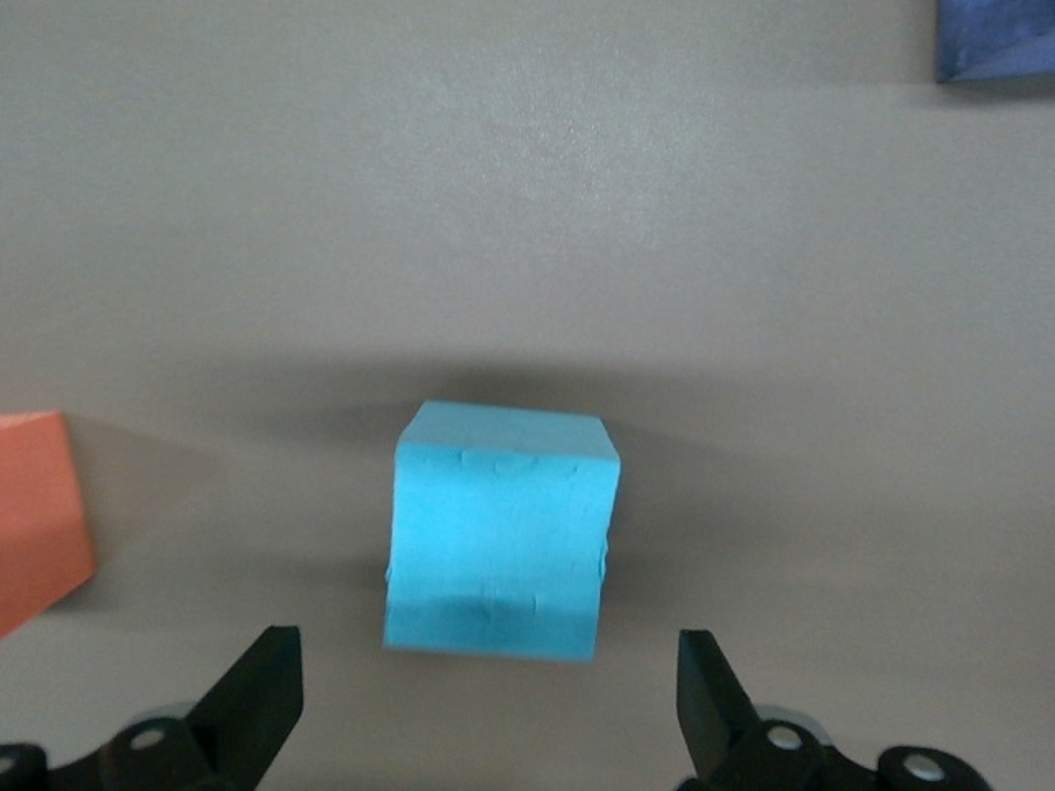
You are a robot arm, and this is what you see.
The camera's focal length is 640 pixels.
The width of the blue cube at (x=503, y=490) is 0.06 m.
